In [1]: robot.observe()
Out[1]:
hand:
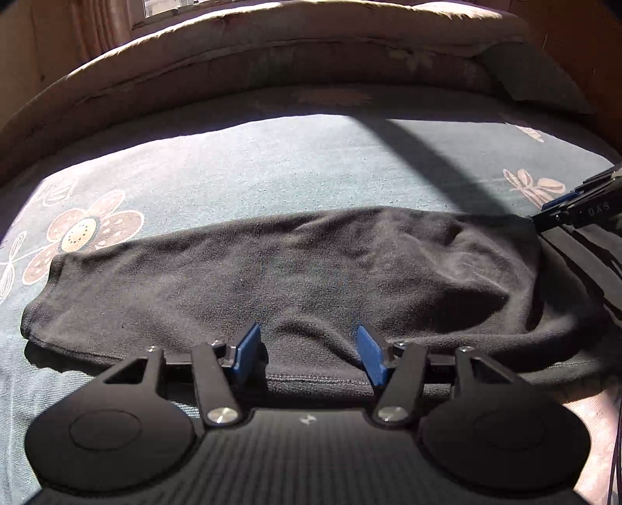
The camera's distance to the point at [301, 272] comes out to 19.9 centimeters.
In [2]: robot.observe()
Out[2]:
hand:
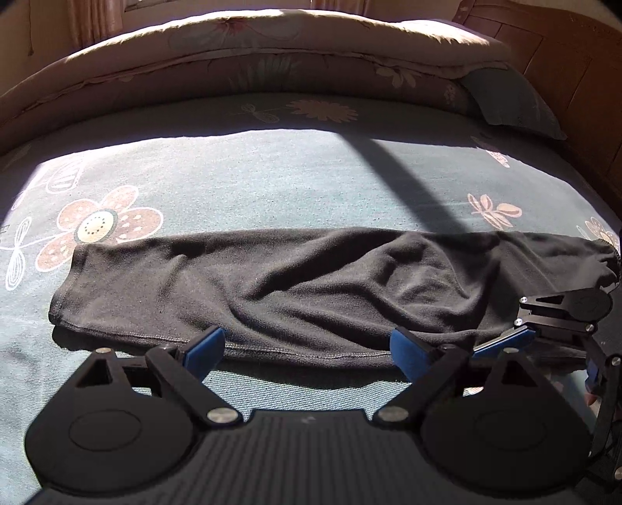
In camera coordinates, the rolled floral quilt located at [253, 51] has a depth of 54.5 centimeters.
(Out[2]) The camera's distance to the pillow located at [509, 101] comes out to 62.9 centimeters.
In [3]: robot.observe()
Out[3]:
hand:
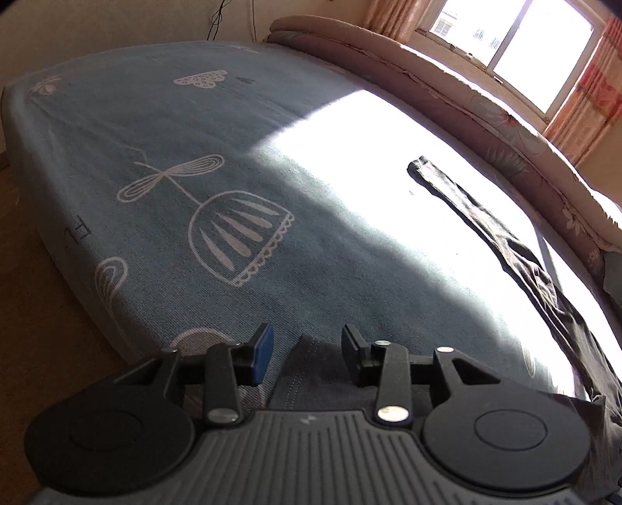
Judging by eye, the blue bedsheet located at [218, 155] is 29.1 centimeters from the camera.
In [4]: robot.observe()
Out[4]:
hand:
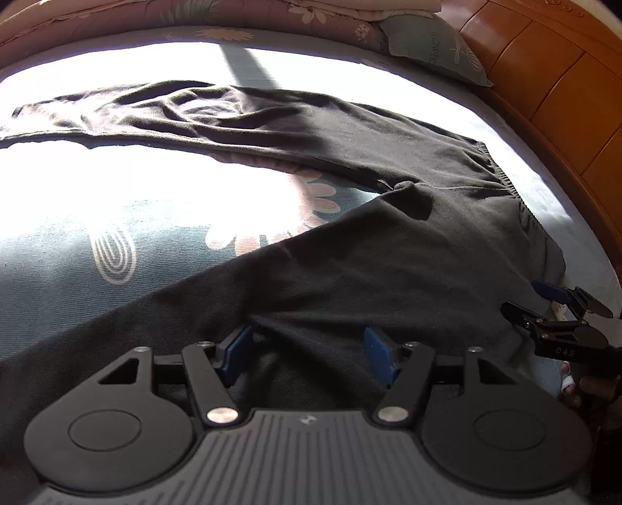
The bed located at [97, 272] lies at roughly 16.1 centimeters from the camera.
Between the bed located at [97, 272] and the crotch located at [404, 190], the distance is 27.0 centimeters.
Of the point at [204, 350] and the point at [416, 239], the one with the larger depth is the point at [416, 239].
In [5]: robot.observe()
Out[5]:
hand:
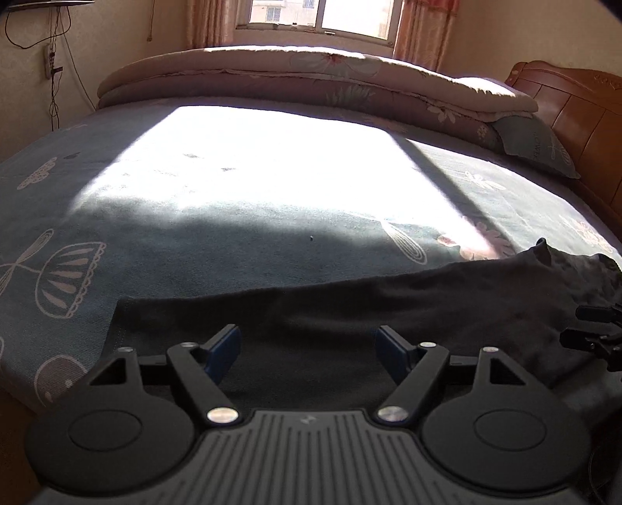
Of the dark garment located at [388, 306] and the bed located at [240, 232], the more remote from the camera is the bed.
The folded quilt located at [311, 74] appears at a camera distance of 85.4 centimeters.
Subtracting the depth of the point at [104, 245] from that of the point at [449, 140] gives 57.7 centimeters.
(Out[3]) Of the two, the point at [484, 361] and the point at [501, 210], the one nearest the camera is the point at [484, 361].
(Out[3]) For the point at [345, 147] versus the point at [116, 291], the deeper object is the point at [345, 147].
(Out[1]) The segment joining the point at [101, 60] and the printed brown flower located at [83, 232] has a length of 57.8 centimeters.
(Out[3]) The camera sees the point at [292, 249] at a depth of 24.6 centimeters.
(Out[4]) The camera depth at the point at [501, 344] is 21.5 centimeters.
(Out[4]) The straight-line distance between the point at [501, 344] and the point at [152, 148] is 38.1 centimeters.
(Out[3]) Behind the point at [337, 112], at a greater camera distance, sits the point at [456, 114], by 30.2 centimeters.
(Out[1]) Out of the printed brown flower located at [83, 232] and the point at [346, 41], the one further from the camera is the point at [346, 41].
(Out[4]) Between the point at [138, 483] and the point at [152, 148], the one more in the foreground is the point at [138, 483].
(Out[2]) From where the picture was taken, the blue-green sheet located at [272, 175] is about 35.5 centimeters away.
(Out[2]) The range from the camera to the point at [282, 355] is 19.7 centimeters.
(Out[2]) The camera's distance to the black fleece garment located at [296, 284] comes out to 24.8 centimeters.
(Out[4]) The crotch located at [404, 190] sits 26.4 centimeters from the camera.
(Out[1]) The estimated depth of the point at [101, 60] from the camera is 44.7 centimeters.
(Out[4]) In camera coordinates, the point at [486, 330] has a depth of 21.8 centimeters.
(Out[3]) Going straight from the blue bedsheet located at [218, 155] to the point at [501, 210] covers 56.9 centimeters.
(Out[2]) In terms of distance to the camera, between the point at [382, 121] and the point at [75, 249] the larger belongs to the point at [382, 121].
